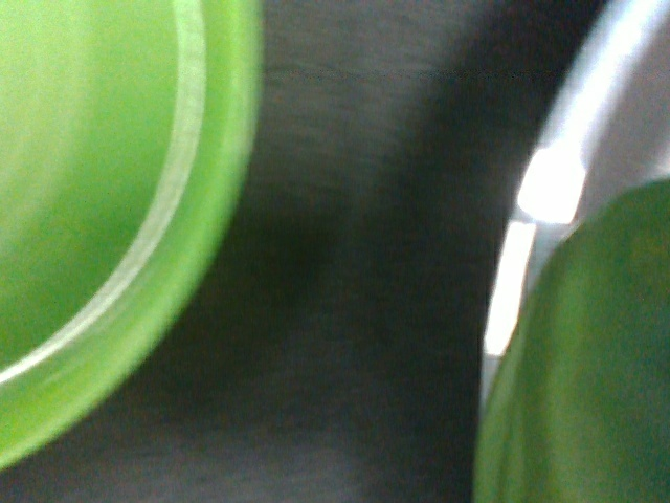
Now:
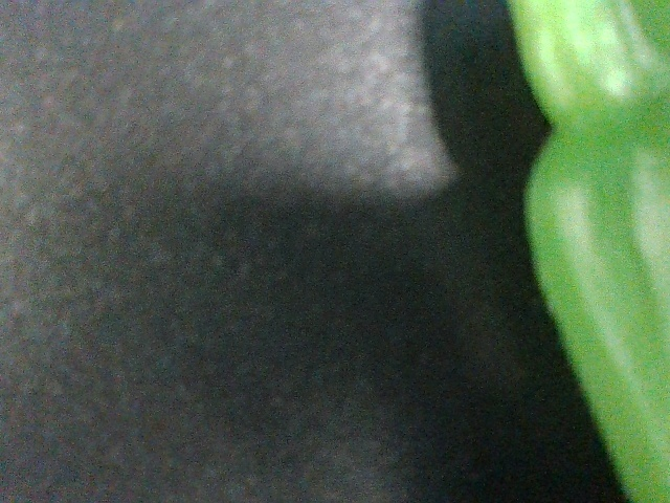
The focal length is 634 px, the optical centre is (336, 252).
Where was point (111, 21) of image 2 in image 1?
out of view
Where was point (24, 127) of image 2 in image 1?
out of view
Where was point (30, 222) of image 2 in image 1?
out of view
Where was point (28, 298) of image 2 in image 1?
out of view
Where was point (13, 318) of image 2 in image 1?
out of view
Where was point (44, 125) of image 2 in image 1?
out of view
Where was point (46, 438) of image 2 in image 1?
out of view
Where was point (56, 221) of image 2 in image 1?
out of view
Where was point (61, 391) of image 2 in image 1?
out of view
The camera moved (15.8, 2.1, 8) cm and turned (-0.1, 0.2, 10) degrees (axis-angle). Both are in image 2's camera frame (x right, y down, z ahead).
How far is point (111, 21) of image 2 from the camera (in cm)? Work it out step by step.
Same point in image 1: out of view, so can't triangulate
Depth by eye ≈ 5.1 cm
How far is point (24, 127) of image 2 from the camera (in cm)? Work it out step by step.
Same point in image 1: out of view, so can't triangulate
Depth by eye ≈ 5.1 cm
